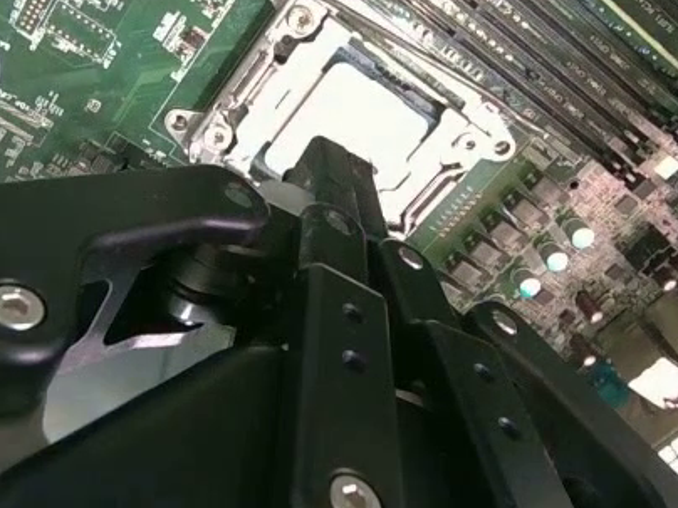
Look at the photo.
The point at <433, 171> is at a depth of 229 millimeters.
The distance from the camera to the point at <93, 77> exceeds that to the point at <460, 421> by 120 millimeters.
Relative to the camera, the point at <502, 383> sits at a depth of 95 millimeters.
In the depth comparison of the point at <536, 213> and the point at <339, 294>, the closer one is the point at <339, 294>.
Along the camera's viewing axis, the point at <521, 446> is 83 millimeters out.
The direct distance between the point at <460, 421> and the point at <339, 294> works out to 24 millimeters.
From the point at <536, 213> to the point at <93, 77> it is 159 millimeters.
